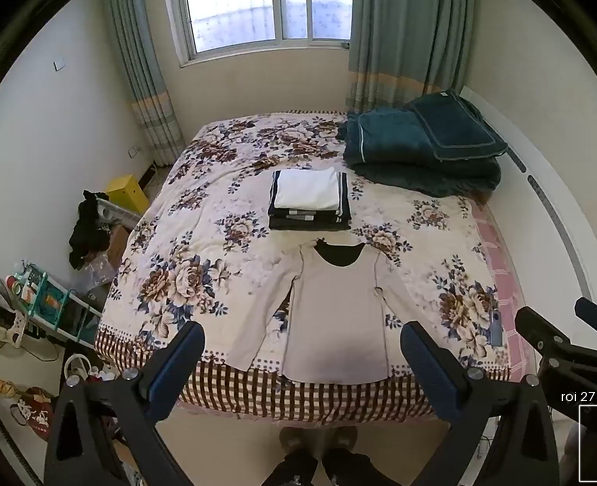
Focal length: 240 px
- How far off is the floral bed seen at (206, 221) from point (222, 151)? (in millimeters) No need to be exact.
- Looks like 506 millimetres.
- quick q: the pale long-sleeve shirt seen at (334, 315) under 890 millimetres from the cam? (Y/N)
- Y
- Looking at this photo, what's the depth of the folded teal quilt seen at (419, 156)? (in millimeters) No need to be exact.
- The depth is 872 millimetres.
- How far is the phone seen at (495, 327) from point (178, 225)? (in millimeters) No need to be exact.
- Best guess: 1303 millimetres.
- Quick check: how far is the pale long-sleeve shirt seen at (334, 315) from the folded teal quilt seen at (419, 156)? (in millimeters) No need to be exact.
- I get 742 millimetres.
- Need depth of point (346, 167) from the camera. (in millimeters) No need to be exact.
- Somewhere near 1072 millimetres.
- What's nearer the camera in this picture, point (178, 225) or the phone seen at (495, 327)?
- I'd say the phone seen at (495, 327).
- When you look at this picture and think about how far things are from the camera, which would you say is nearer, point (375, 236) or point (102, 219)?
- That's point (375, 236).
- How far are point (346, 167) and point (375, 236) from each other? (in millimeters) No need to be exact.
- Estimated: 409 millimetres.
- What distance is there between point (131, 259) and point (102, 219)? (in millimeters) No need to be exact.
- I'd say 619 millimetres.
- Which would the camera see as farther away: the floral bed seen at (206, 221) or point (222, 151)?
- Point (222, 151).
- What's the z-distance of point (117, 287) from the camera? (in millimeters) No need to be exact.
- It's about 745 millimetres away.
